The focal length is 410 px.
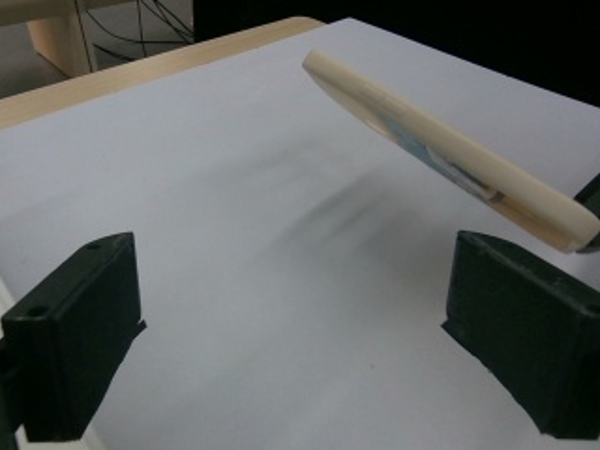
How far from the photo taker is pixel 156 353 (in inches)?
8.38

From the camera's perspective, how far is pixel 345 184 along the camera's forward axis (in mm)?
339

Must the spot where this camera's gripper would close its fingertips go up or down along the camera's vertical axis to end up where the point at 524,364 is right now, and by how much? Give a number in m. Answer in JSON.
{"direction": "down", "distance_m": 0.020}

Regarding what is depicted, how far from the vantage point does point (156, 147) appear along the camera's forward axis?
0.343 metres

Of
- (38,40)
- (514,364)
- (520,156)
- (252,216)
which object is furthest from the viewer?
(38,40)

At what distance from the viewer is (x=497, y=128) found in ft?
1.426

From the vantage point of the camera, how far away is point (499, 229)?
1.065 feet

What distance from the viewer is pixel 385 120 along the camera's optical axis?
217 mm

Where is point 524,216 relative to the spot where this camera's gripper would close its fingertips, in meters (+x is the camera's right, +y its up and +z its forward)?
(0.101, 0.010, 0.080)

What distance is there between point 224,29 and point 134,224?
4.687 feet

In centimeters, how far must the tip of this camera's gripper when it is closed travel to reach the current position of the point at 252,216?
18.8

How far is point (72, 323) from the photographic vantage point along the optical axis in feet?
0.210

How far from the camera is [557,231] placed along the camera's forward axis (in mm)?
182

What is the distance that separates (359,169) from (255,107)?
0.431ft

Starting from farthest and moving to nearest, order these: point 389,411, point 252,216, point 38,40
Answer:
point 38,40
point 252,216
point 389,411

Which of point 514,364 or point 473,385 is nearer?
point 514,364

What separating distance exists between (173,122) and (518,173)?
11.67 inches

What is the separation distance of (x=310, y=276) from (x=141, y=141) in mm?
198

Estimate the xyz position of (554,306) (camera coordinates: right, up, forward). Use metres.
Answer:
(0.043, -0.014, 0.073)

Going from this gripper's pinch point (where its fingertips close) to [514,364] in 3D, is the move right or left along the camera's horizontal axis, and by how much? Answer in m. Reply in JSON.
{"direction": "right", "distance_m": 0.041}

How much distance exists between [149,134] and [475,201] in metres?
0.285

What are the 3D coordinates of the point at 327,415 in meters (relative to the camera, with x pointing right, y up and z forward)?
(0.013, -0.095, 0.205)

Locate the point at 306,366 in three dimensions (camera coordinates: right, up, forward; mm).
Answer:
(3, -77, 222)

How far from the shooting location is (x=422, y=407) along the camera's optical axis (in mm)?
216

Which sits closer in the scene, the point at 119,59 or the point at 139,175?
the point at 139,175

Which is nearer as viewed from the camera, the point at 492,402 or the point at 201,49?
the point at 492,402

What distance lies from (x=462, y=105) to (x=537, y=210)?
1.043ft
